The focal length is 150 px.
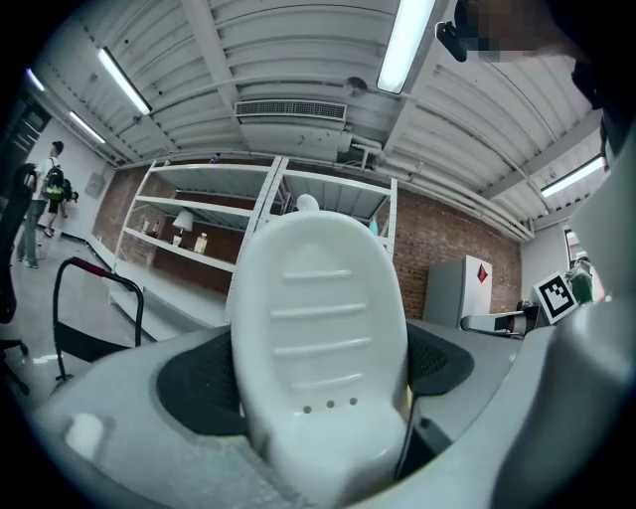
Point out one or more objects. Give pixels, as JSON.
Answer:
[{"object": "soap dish", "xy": [320, 348]}]

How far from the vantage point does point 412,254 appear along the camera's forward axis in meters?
1.67

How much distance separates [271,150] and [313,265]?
86.44 inches

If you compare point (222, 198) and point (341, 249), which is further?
point (222, 198)

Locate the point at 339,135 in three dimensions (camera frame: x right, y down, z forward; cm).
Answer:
(20.9, -121.3, 135.9)

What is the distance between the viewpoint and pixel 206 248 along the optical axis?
5.355 feet

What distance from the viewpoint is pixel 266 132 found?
143.7 cm

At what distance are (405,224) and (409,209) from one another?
0.24 m

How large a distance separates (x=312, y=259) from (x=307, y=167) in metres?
2.12

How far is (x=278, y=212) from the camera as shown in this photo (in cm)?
166.9

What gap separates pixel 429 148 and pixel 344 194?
1412 mm

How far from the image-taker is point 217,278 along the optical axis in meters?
1.56

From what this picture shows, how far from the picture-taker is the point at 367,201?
1315mm

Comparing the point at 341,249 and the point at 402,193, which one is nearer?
the point at 341,249

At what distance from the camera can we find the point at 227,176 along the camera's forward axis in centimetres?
127.4

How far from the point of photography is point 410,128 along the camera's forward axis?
1.28m

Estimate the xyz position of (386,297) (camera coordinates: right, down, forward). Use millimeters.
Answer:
(33, 24, 70)

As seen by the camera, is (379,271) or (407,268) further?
(407,268)
